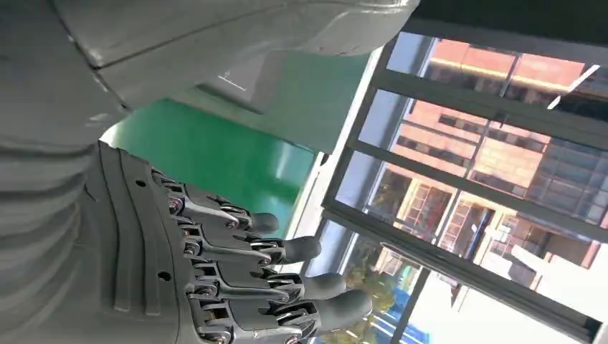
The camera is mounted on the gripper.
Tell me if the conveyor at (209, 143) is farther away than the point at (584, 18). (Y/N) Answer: Y.
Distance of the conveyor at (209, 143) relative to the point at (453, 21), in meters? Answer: 0.311 meters.
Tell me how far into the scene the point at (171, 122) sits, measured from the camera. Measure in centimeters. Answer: 35.0 centimeters.
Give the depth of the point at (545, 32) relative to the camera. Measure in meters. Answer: 0.254 meters.
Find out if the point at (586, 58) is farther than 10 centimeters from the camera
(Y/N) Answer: Y.
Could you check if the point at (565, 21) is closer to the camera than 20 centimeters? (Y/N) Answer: N.
